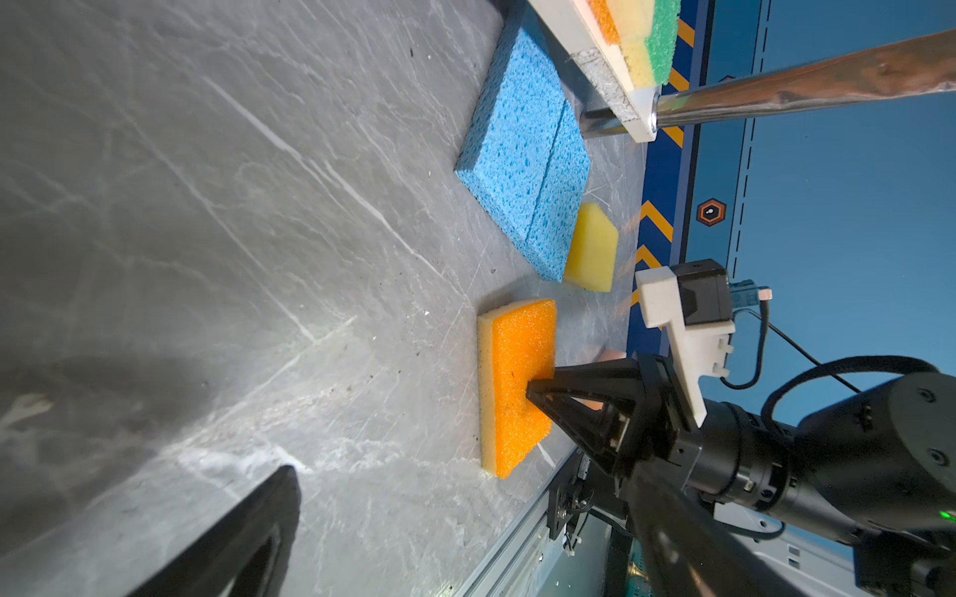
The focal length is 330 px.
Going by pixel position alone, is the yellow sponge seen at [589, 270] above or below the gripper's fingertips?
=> above
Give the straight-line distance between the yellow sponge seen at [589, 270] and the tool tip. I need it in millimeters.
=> roughly 280 millimeters
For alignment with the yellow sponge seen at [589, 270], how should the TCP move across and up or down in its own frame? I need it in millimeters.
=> right by 127 millimeters, down by 43 millimeters
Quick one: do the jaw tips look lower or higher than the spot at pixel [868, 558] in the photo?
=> higher
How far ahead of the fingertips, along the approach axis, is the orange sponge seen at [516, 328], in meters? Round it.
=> roughly 0.14 meters
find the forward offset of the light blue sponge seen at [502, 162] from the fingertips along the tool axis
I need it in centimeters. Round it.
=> roughly 16 centimeters
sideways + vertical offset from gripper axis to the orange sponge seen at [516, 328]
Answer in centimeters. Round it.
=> right by 4 centimeters, down by 4 centimeters
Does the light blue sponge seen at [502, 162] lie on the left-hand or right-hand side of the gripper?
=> right
